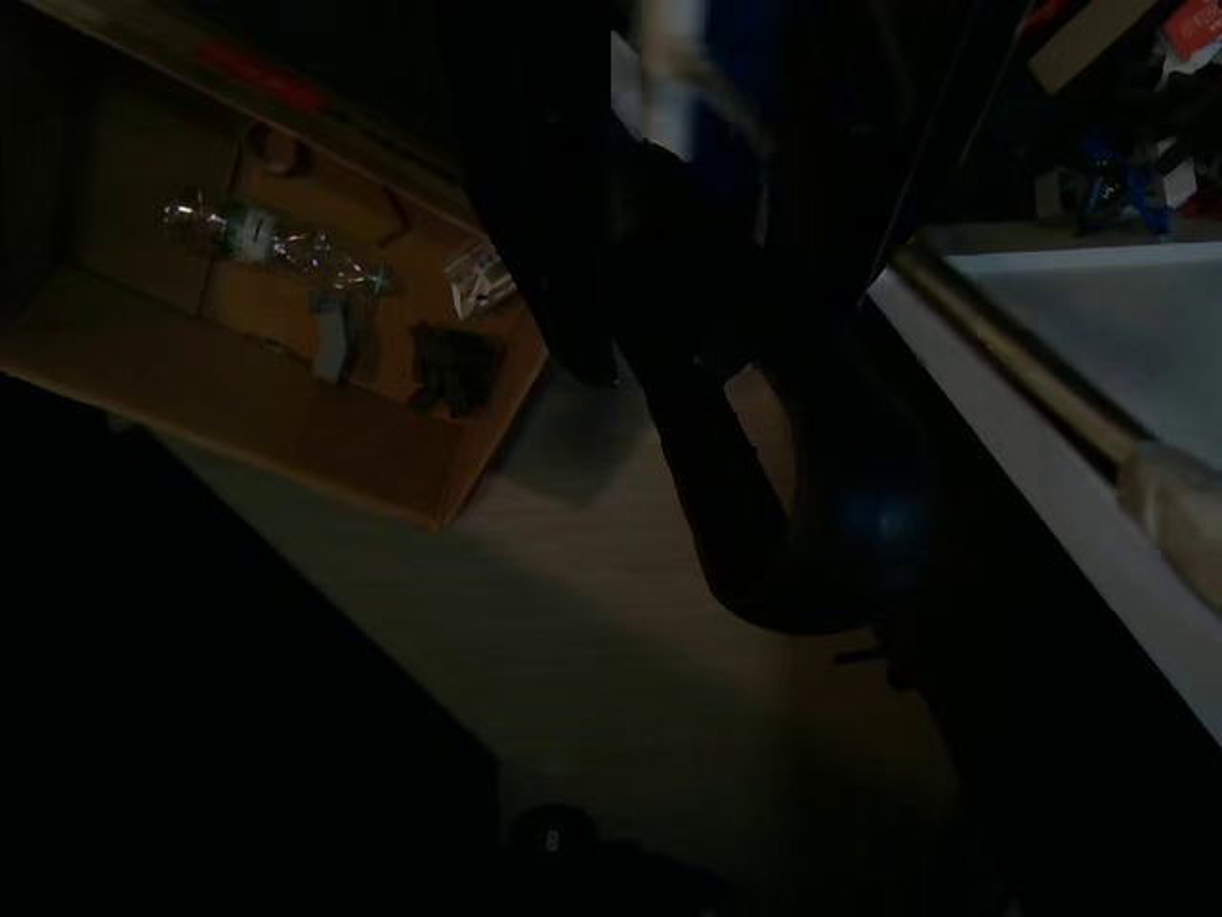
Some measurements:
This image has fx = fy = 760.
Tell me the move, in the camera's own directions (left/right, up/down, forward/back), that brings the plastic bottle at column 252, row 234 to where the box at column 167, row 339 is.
8.6cm left, 8.8cm down, 1.8cm forward
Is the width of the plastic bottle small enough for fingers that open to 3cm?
no
